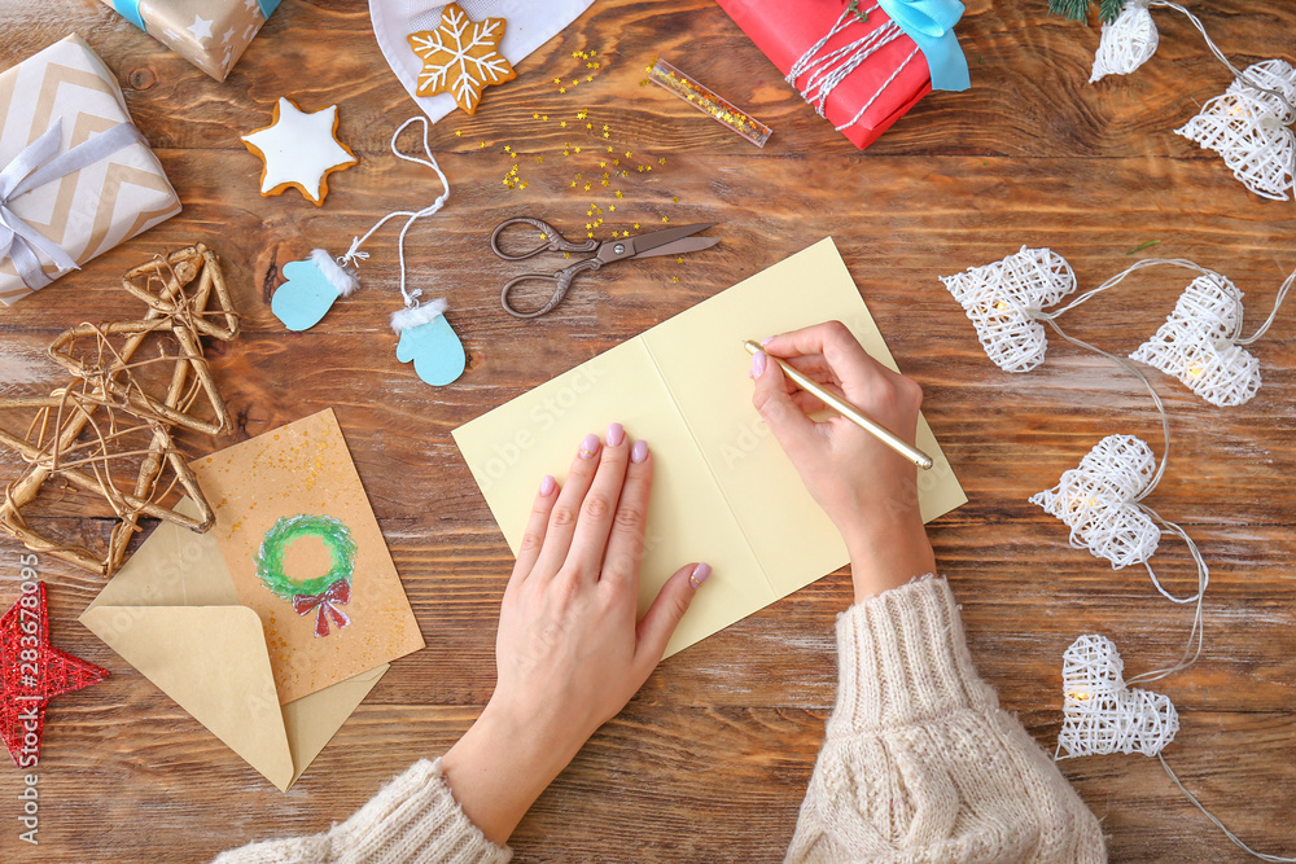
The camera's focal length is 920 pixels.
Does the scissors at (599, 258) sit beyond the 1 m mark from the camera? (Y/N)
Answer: N.
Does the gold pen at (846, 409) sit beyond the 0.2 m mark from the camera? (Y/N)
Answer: Y.
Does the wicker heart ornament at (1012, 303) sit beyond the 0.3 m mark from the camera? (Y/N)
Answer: Y.
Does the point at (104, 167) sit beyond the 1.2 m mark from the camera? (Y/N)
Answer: N.
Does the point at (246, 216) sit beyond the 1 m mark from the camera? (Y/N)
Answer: N.
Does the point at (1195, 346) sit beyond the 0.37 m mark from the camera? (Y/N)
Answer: Y.
